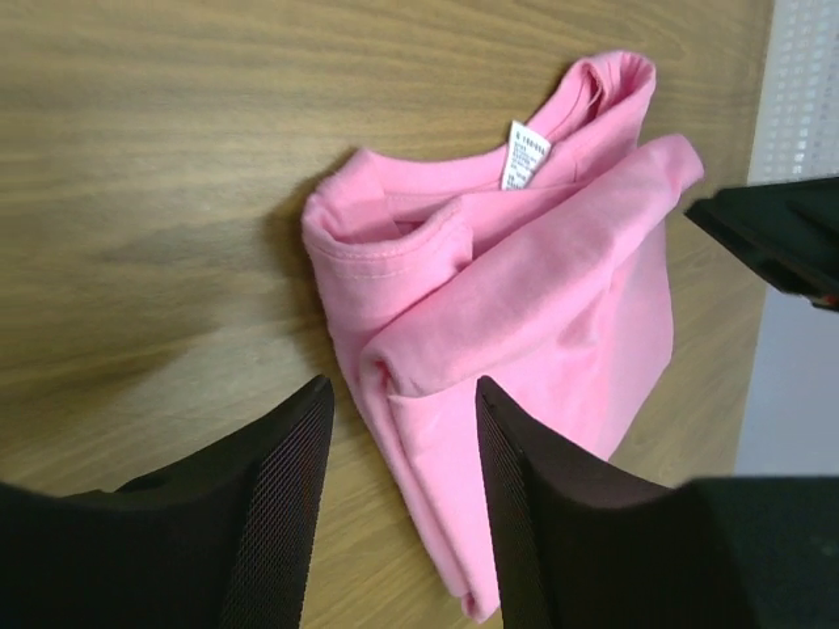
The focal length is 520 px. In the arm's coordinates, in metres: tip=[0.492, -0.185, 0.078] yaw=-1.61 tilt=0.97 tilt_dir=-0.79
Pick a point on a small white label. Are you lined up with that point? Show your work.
Small white label: pixel (528, 150)
Spot straight below the gripper: (297, 347)
Error right in the picture ≈ 0.126 m
Error up in the picture ≈ 0.076 m
Picture right, in the arm's axes = (cos(yaw), sin(yaw)) = (cos(-1.61), sin(-1.61)) = (-0.039, -0.999)
Picture up, in the arm's axes = (-sin(yaw), cos(yaw)) = (0.999, -0.039)
Move = error right × picture right + error up × picture up = 0.126 × (-0.039, -0.999) + 0.076 × (0.999, -0.039) = (0.071, -0.129) m
Target = tip + move = (0.492, -0.185) + (0.071, -0.129) = (0.563, -0.314) m
Length of the move = √(0.071² + (-0.129)²) = 0.147 m
Lined up (within 0.02 m)? 0.147 ≥ 0.02, so no
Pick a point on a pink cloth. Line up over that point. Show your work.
Pink cloth: pixel (455, 281)
Spot straight below the gripper: (297, 347)
Error right in the picture ≈ 0.051 m
Error up in the picture ≈ 0.022 m
Picture right, in the arm's axes = (cos(yaw), sin(yaw)) = (cos(-1.61), sin(-1.61)) = (-0.039, -0.999)
Picture up, in the arm's axes = (-sin(yaw), cos(yaw)) = (0.999, -0.039)
Move = error right × picture right + error up × picture up = 0.051 × (-0.039, -0.999) + 0.022 × (0.999, -0.039) = (0.020, -0.052) m
Target = tip + move = (0.492, -0.185) + (0.020, -0.052) = (0.512, -0.237) m
Length of the move = √(0.020² + (-0.052)²) = 0.056 m
Lined up to begin with (within 0.02 m)? 0.056 ≥ 0.02, so no
